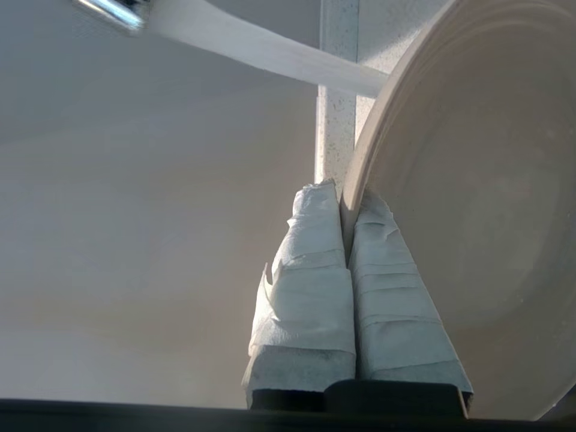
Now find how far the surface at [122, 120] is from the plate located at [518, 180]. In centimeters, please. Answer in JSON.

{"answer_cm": 36.9}

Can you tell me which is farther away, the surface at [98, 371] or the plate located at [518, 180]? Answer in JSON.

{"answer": "surface at [98, 371]"}

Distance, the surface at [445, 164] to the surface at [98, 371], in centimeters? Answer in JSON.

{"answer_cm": 43.0}

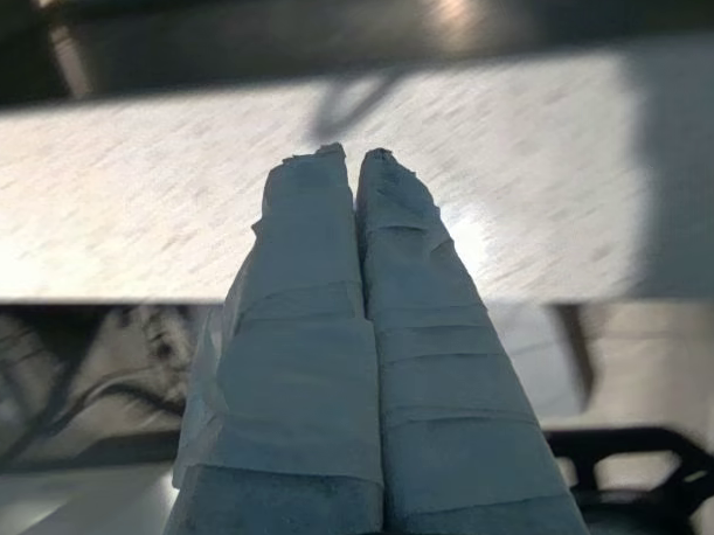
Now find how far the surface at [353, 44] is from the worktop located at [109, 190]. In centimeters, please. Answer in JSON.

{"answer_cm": 12.8}

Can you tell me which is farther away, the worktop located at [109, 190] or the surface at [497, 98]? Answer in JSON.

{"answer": "worktop located at [109, 190]"}

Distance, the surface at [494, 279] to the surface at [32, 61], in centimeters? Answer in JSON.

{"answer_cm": 29.5}

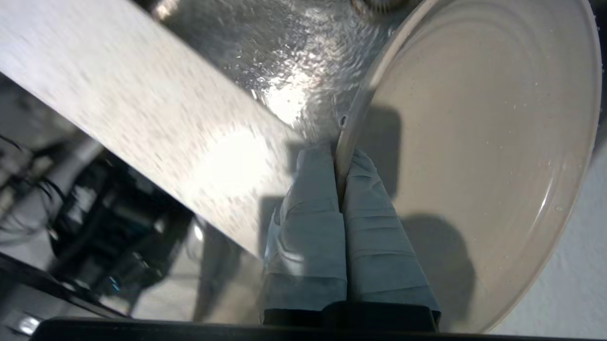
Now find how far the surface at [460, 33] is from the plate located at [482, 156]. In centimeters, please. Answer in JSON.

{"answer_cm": 6.9}

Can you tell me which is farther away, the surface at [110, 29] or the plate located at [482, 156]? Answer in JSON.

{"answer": "surface at [110, 29]"}

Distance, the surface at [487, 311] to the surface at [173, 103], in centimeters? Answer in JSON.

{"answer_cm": 24.9}

